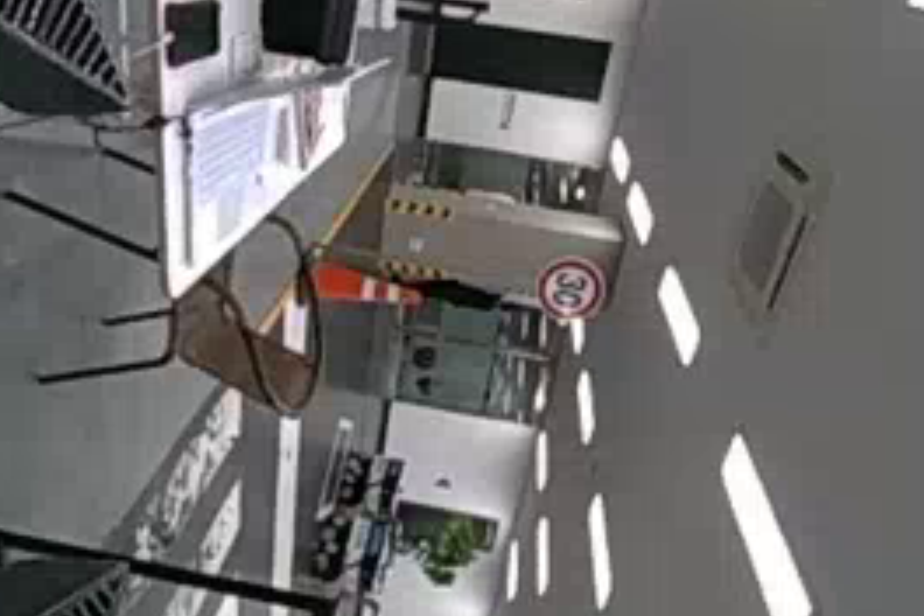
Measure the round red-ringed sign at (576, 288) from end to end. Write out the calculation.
Real size ≈ 41.1 cm
Edges: (540, 288), (603, 288)
Size in the image = 603 - 540 = 63 px
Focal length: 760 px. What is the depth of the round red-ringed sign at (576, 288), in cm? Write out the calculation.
Depth = focal length × real size / size in the image = 760 × 41.1 / 63 = 495.8 cm
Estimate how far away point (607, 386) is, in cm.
765.4
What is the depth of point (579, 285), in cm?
499.3
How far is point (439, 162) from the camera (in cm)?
1032.9
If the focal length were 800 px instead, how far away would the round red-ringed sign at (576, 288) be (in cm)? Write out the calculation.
Depth = focal length × real size / size in the image = 800 × 41.1 / 63 = 521.9 cm
